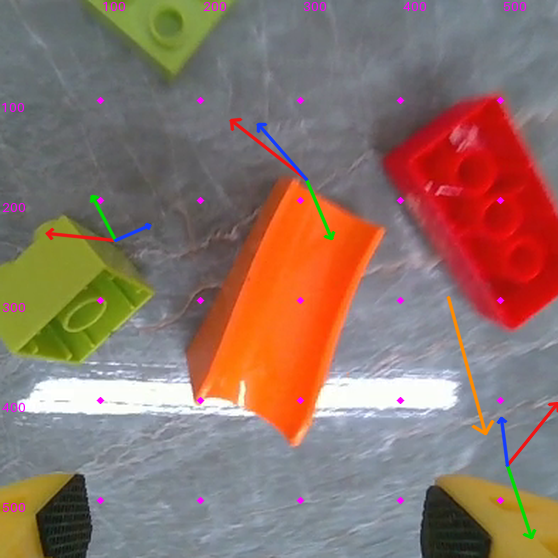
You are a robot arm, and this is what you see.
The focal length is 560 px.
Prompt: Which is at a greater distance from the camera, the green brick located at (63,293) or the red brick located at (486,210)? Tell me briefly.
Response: Farther: the red brick

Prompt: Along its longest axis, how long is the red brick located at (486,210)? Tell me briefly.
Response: Estimated 65 millimetres.

